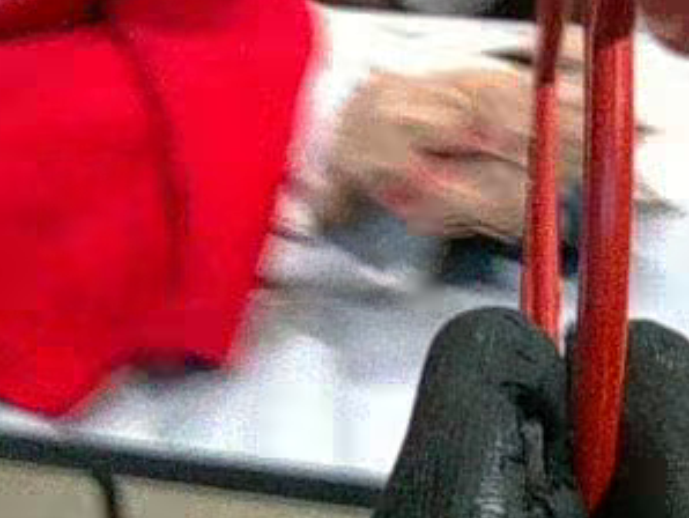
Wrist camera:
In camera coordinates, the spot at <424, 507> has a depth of 2.5 in.
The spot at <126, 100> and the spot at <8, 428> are 6.5 in apart.
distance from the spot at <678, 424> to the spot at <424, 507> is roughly 0.9 in
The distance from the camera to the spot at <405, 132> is 13.8 in.
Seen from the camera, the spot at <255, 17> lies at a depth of 19.9 in.
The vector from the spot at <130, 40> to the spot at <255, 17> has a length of 2.7 in.
